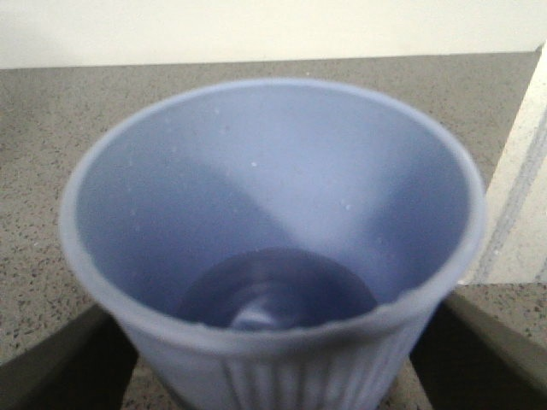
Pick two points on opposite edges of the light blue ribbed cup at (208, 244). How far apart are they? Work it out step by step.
Actual size ~ 7.6 cm
Opposite edges: (62, 244), (478, 244)
Apparent size = 478 - 62 = 416 px
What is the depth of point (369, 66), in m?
0.381
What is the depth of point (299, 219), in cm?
13.5
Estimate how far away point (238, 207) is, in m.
0.131
